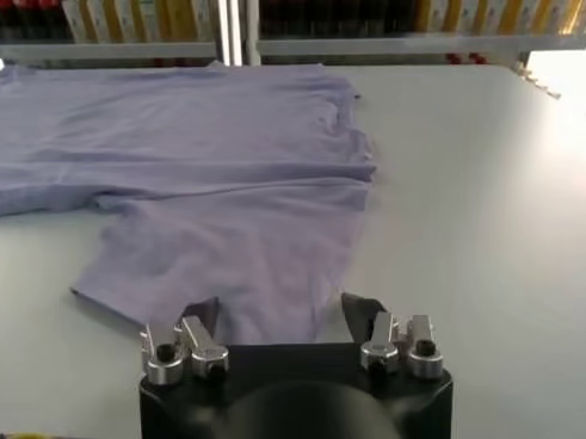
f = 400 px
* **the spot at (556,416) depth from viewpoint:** 19.8cm.
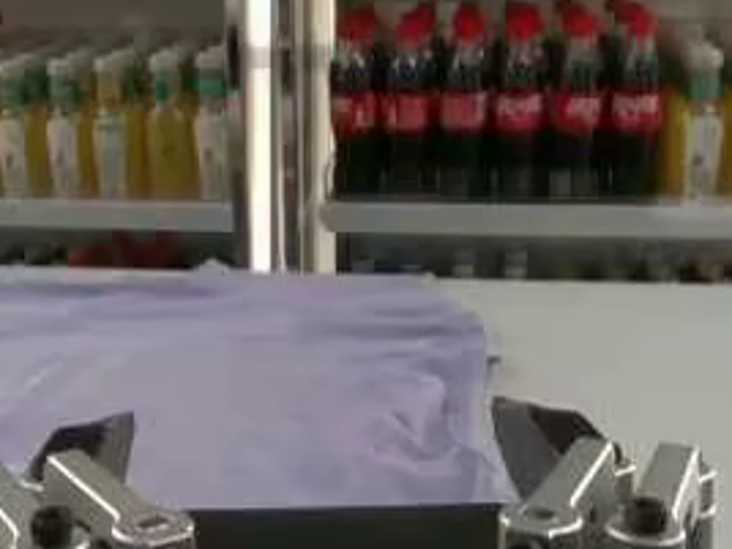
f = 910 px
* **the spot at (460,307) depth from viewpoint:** 50.4cm.
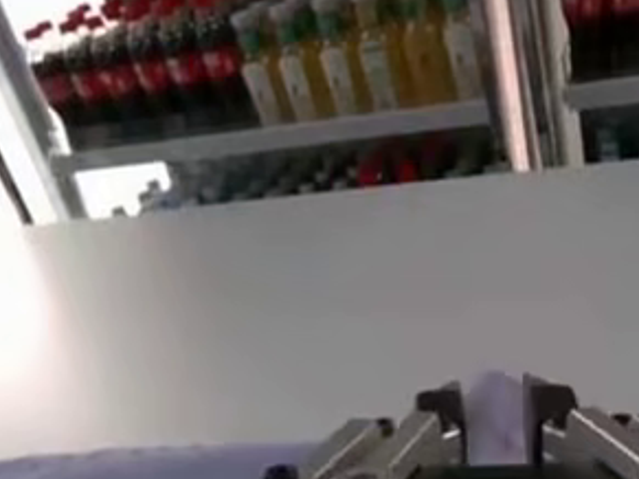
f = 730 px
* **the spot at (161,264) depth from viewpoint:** 65.8cm.
